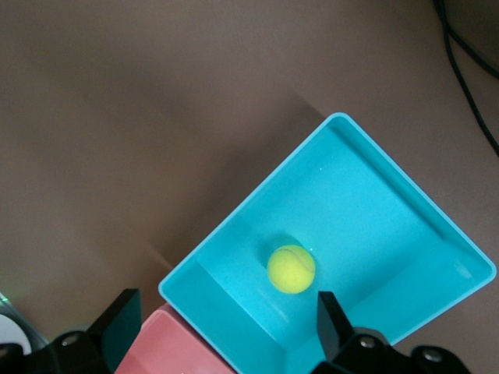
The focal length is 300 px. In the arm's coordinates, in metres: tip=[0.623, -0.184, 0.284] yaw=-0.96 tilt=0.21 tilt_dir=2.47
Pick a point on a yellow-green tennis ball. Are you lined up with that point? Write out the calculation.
Yellow-green tennis ball: pixel (291, 265)
Where the gripper would land: (281, 194)
Error right in the picture ≈ 0.019 m
Error up in the picture ≈ -0.083 m
Picture right, in the arm's axes = (cos(yaw), sin(yaw)) = (cos(-0.96), sin(-0.96)) = (0.574, -0.819)
Picture up, in the arm's axes = (-sin(yaw), cos(yaw)) = (0.819, 0.574)
Move = error right × picture right + error up × picture up = 0.019 × (0.574, -0.819) + (-0.083) × (0.819, 0.574) = (-0.057, -0.063) m
Goal = tip + move = (0.623, -0.184) + (-0.057, -0.063) = (0.566, -0.247) m
Length of the move = √((-0.057)² + (-0.063)²) = 0.085 m
Lined up (within 0.02 m)? 0.085 ≥ 0.02, so no
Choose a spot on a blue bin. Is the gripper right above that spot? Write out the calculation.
Blue bin: pixel (395, 261)
Where the gripper would land: (281, 194)
Error right in the picture ≈ 0.162 m
Error up in the picture ≈ -0.093 m
Picture right, in the arm's axes = (cos(yaw), sin(yaw)) = (cos(-0.96), sin(-0.96)) = (0.574, -0.819)
Picture up, in the arm's axes = (-sin(yaw), cos(yaw)) = (0.819, 0.574)
Move = error right × picture right + error up × picture up = 0.162 × (0.574, -0.819) + (-0.093) × (0.819, 0.574) = (0.017, -0.186) m
Goal = tip + move = (0.623, -0.184) + (0.017, -0.186) = (0.640, -0.370) m
Length of the move = √(0.017² + (-0.186)²) = 0.187 m
Lined up (within 0.02 m)? 0.187 ≥ 0.02, so no
